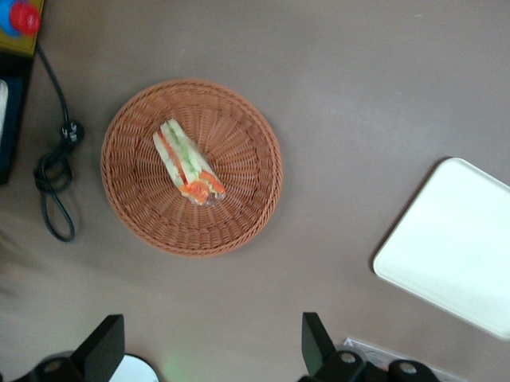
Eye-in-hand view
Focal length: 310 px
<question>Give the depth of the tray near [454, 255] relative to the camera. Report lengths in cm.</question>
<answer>about 60.2 cm</answer>
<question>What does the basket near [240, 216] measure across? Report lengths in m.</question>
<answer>about 0.299 m</answer>
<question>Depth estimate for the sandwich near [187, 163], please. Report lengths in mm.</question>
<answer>about 452 mm</answer>
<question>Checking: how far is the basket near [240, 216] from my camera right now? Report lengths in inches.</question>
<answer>about 21.9 in</answer>
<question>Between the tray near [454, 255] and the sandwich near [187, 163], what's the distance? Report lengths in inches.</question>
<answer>about 21.1 in</answer>
